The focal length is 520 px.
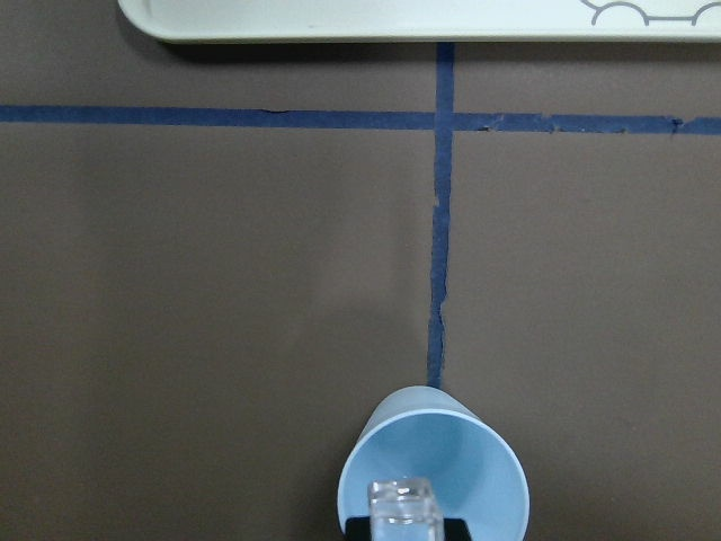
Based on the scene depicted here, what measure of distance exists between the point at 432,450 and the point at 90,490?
19.7 centimetres

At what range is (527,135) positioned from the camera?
0.943ft

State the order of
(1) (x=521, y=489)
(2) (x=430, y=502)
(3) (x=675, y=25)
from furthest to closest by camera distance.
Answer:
(3) (x=675, y=25), (1) (x=521, y=489), (2) (x=430, y=502)

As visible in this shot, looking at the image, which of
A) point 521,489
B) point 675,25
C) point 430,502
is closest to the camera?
point 430,502

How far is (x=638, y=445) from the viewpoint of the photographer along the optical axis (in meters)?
0.288

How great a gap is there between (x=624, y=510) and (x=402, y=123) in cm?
24.8

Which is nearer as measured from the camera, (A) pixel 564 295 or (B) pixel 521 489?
(B) pixel 521 489

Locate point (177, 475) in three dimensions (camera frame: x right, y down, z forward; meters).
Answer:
(-0.105, 0.118, 0.297)

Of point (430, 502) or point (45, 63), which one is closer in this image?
point (430, 502)

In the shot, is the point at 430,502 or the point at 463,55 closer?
the point at 430,502

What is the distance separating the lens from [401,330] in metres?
0.292

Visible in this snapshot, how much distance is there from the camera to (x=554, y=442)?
289 mm

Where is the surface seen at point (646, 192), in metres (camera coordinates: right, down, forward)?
(0.156, -0.042, 0.286)

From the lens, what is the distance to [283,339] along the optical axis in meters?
0.294

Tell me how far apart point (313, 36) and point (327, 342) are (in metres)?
0.168

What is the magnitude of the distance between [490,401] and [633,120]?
6.85 inches

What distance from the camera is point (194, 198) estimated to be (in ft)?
0.967

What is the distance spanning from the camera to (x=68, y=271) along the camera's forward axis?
0.976 ft

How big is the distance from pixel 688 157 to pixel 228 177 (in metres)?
0.255

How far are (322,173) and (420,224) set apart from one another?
0.062 m

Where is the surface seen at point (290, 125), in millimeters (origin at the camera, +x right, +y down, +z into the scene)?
(-40, -80, 292)

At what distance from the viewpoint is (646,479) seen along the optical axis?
0.288m

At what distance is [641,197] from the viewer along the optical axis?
0.938 feet
